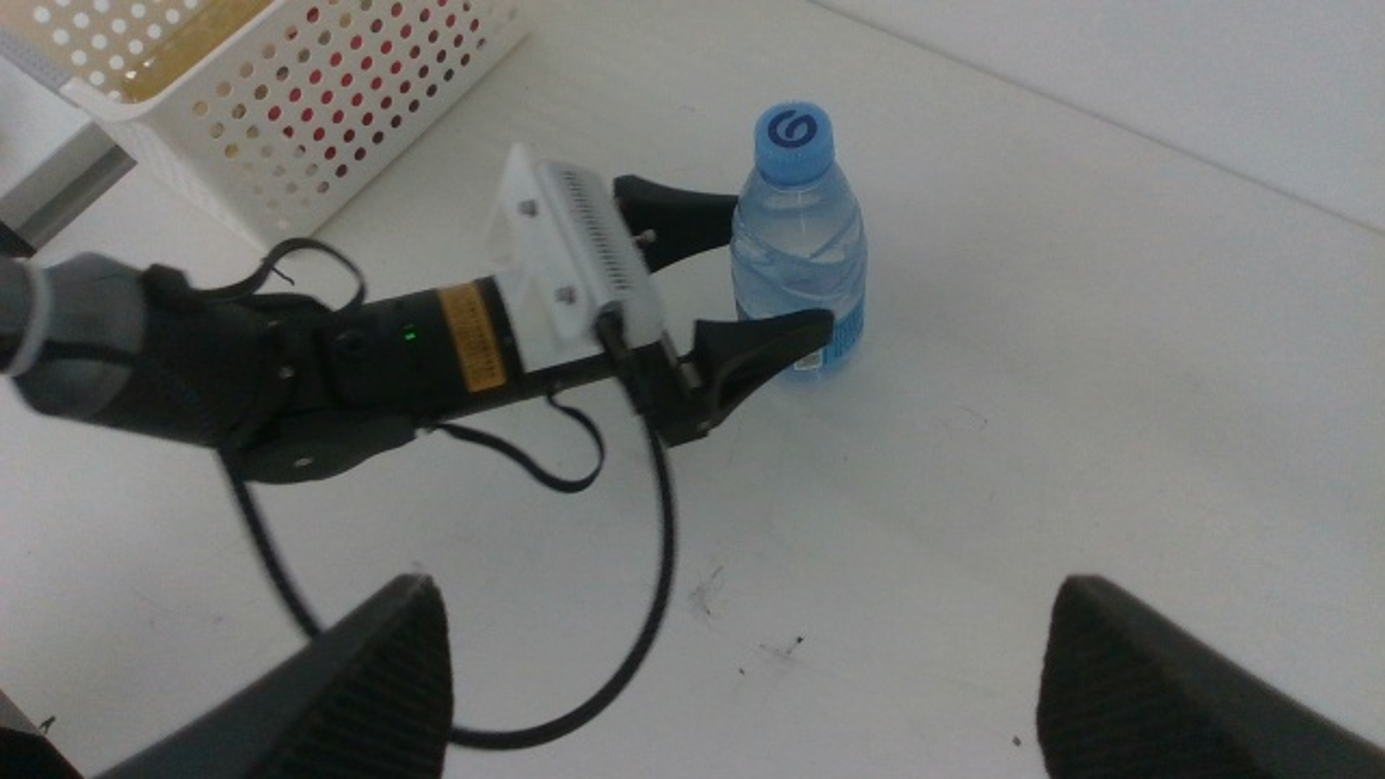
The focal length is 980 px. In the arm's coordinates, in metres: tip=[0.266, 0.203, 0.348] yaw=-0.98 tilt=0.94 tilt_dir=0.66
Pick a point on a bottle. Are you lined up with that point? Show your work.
Bottle: at (795, 226)
Where the gripper would land if lowered straight down: below the picture
Gap right in the picture ≈ 0.018 m
Gap up in the picture ≈ 0.254 m
Picture right, in the arm's axes = (cos(yaw), sin(yaw)) = (cos(-0.98), sin(-0.98)) = (0.557, -0.830)
Picture up, in the arm's axes = (-sin(yaw), cos(yaw)) = (0.830, 0.557)
Move = gap right × picture right + gap up × picture up = 0.018 × (0.557, -0.830) + 0.254 × (0.830, 0.557) = (0.221, 0.127) m
Target = tip + move = (0.266, 0.203) + (0.221, 0.127) = (0.487, 0.330) m
Length of the move = √(0.221² + 0.127²) = 0.255 m
Lined up (within 0.02 m)? 0.255 ≥ 0.02, so no
